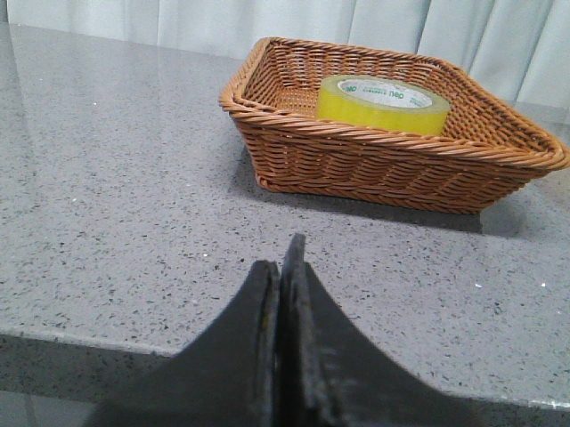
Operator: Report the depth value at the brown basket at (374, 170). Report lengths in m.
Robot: It's 0.296 meters away.
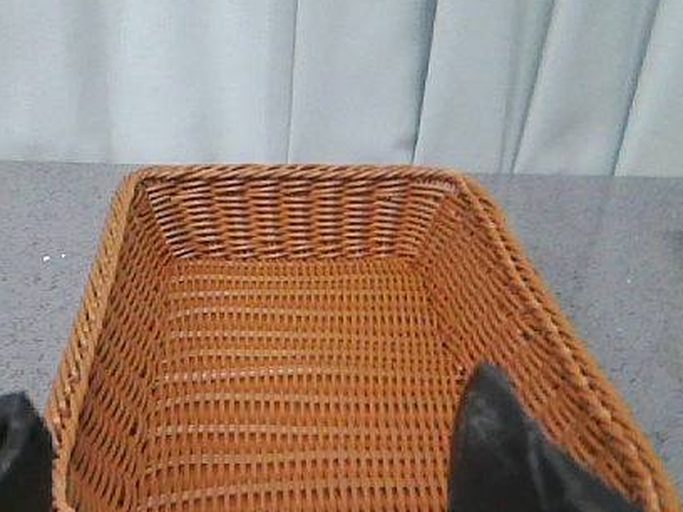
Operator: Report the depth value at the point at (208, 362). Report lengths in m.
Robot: It's 0.457 meters away.
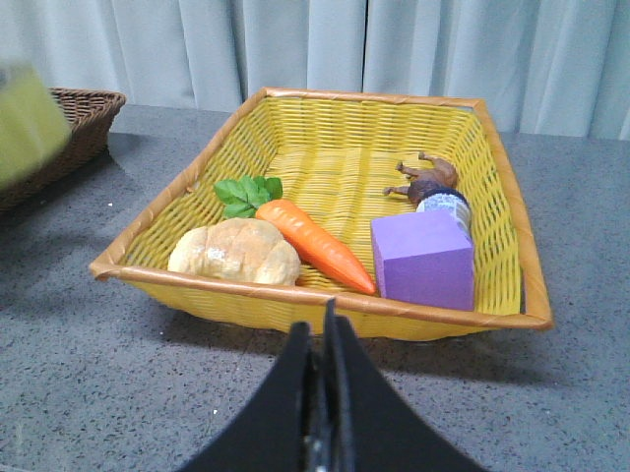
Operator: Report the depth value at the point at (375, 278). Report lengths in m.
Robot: It's 0.392 meters away.
